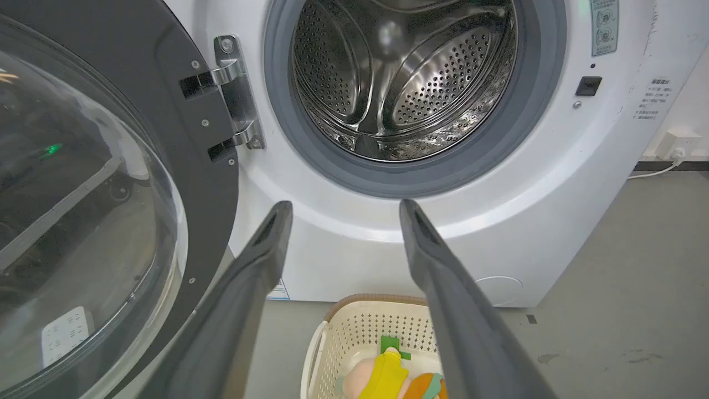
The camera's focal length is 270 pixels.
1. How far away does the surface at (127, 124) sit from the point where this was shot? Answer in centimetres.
It's about 23.1 cm away.
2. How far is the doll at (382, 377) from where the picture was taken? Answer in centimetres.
It's about 42.9 cm away.
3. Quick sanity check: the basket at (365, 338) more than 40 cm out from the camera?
Yes.
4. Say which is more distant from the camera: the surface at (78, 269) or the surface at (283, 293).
I'd go with the surface at (283, 293).
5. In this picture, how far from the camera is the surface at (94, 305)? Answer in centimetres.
26.6 cm or so.
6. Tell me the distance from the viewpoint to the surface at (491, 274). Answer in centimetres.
That's 48.8 cm.
